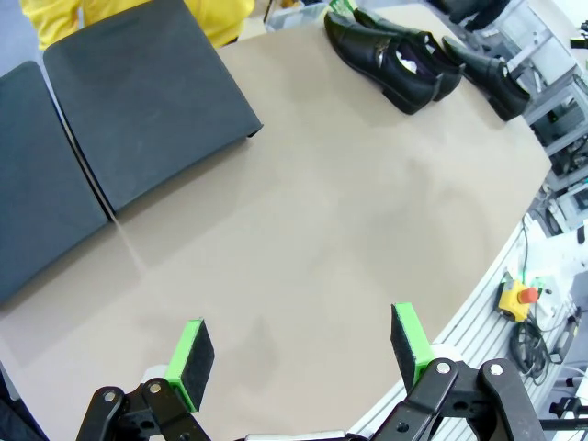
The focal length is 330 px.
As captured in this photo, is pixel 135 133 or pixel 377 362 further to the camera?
pixel 377 362

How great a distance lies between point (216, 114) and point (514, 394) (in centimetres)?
40.7

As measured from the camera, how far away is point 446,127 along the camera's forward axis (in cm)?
61.5

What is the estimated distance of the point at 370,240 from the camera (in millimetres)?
485

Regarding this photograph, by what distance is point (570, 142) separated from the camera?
1.693 m

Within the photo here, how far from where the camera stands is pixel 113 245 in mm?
380

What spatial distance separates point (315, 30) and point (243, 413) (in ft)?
2.217

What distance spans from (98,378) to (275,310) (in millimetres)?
244

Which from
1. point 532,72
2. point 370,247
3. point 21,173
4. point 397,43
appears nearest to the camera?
point 21,173

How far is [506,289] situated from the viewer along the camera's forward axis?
672 mm

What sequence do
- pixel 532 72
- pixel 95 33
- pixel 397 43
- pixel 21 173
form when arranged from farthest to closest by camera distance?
pixel 532 72 > pixel 397 43 > pixel 95 33 > pixel 21 173

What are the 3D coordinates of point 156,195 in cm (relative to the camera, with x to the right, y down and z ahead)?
(-18.3, -4.0, 41.5)

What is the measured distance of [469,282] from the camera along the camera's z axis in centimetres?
51.9

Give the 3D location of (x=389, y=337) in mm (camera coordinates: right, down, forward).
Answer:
(134, 160, 447)

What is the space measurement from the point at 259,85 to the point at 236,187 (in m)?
0.189

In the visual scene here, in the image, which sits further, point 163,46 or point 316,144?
point 316,144

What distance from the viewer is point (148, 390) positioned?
0.291 feet

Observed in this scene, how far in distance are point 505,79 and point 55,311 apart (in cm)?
96.2

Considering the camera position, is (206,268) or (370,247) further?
(370,247)

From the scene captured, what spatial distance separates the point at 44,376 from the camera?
302mm

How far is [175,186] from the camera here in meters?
0.426

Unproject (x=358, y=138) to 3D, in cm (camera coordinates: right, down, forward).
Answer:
(10.6, -14.5, 53.6)

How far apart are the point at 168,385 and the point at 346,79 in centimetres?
59.3
